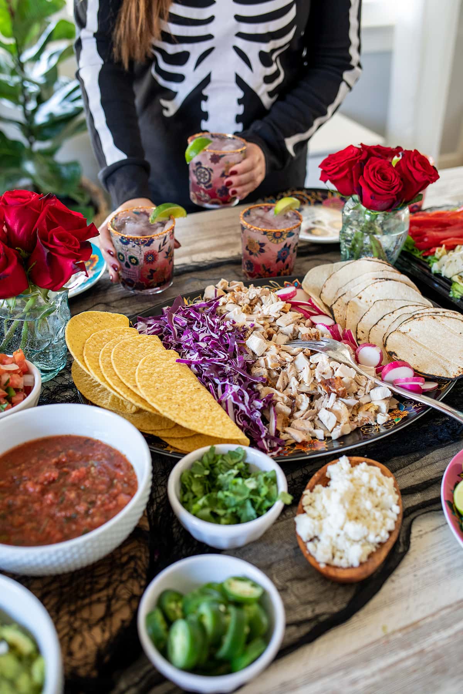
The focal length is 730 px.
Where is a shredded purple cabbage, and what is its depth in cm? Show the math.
Position in the image: (217, 363)
Endpoints: (173, 303), (281, 447)
Size in pixels = √((281 - 173)² + (447 - 303)²) = 180 px
Physical size ≈ 21.6 cm
Depth = focal length · physical size / size in pixels = 730 · 21.6 / 180 = 87.6 cm
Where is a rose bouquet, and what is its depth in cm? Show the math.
Position in the image: (377, 196)
Endpoints: (367, 254), (385, 147)
Size in pixels = √((385 - 367)² + (254 - 147)²) = 109 px
Physical size ≈ 14.6 cm
Depth = focal length · physical size / size in pixels = 730 · 14.6 / 109 = 97.8 cm
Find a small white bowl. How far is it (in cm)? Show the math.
Position in the image: (225, 531)
Endpoints: (173, 509), (286, 491)
Size in pixels = √((286 - 173)² + (509 - 491)²) = 114 px
Physical size ≈ 10.7 cm
Depth = focal length · physical size / size in pixels = 730 · 10.7 / 114 = 68.5 cm
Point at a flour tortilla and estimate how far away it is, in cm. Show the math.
Position in the image: (375, 294)
Endpoints: (332, 307), (412, 287)
Size in pixels = √((412 - 332)² + (307 - 287)²) = 82 px
Physical size ≈ 11.1 cm
Depth = focal length · physical size / size in pixels = 730 · 11.1 / 82 = 98.8 cm
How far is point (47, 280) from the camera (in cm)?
79.5
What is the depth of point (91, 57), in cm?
115.0
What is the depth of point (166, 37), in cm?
115.5
